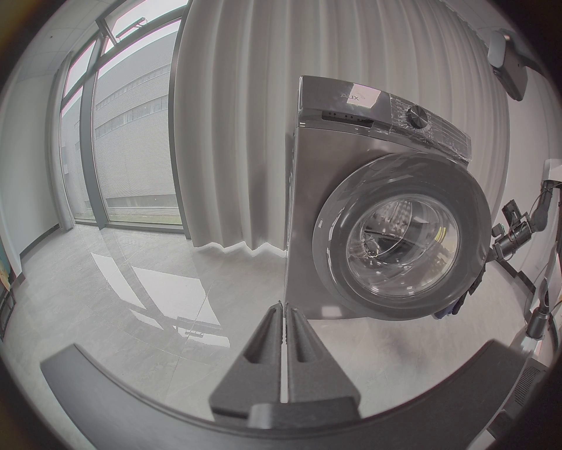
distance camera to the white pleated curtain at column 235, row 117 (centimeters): 72.6
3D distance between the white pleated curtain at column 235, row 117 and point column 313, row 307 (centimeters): 102.4
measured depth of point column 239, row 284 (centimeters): 79.6
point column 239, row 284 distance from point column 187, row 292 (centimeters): 29.2
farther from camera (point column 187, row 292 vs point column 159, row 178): point column 159, row 178
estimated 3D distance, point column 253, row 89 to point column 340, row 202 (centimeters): 78.3
